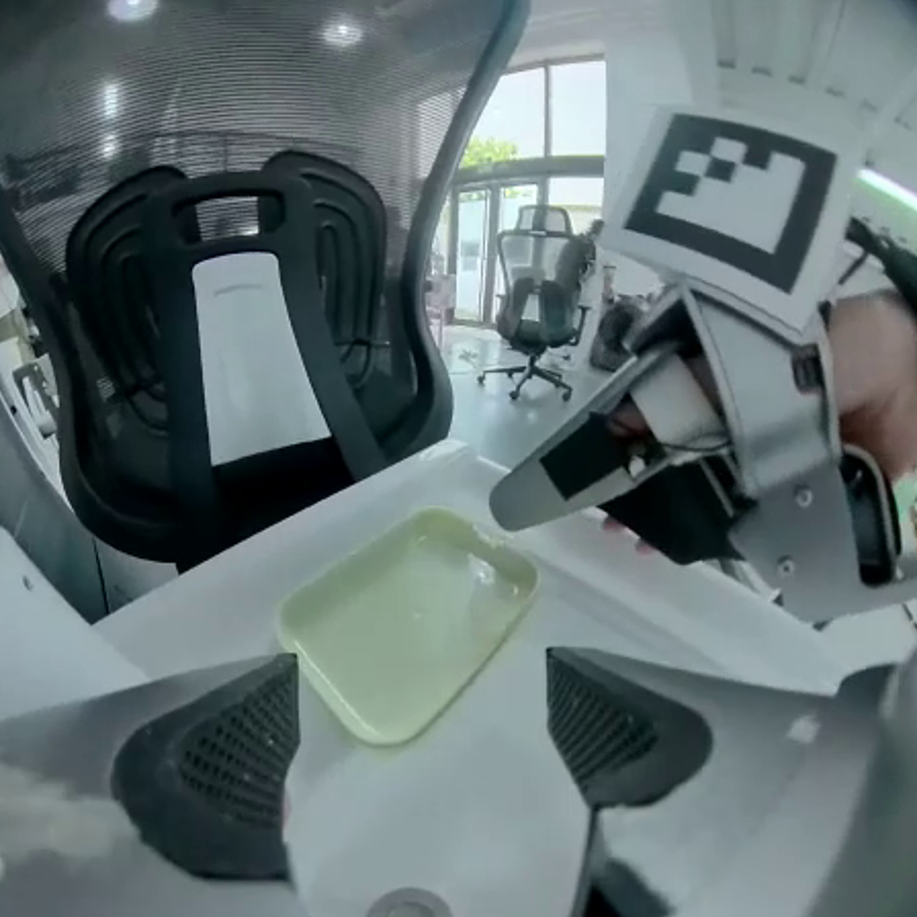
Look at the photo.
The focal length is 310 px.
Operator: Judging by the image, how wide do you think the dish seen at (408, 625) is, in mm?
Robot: 83 mm.
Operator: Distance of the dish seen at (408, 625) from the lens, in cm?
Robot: 14 cm.
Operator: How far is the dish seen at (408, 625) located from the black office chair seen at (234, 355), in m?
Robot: 0.22 m.
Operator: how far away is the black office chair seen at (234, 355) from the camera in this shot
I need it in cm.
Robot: 20 cm.
